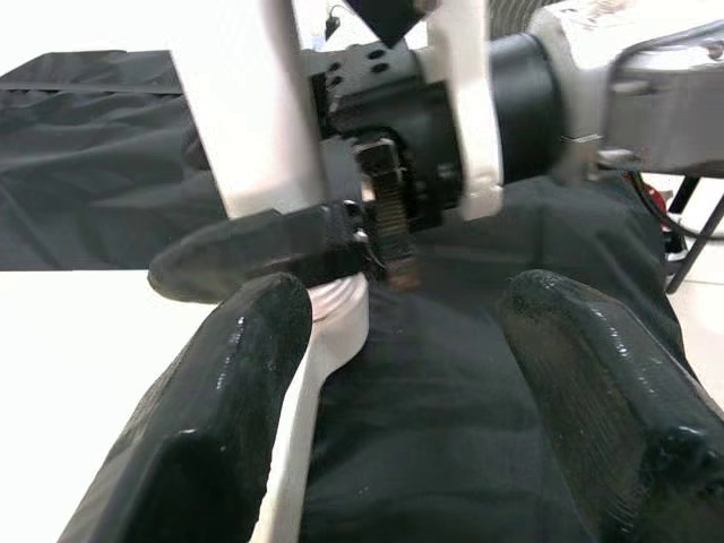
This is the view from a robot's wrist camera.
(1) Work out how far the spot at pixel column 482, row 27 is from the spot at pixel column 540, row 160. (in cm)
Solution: 4.6
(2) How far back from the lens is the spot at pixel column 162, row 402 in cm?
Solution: 6.1
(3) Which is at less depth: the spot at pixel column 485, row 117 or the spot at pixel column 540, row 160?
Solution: spot at pixel column 485, row 117
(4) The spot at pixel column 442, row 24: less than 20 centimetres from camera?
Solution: yes
